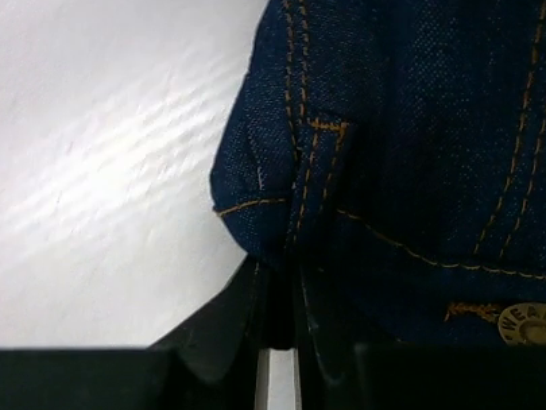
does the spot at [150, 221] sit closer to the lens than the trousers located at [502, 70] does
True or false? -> False.
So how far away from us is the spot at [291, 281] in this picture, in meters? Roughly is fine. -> 0.13 m.
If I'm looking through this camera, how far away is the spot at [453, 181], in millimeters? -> 124 mm.
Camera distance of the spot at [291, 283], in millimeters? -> 132 mm.
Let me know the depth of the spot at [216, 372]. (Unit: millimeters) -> 67 mm.
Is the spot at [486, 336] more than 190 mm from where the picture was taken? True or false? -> False.
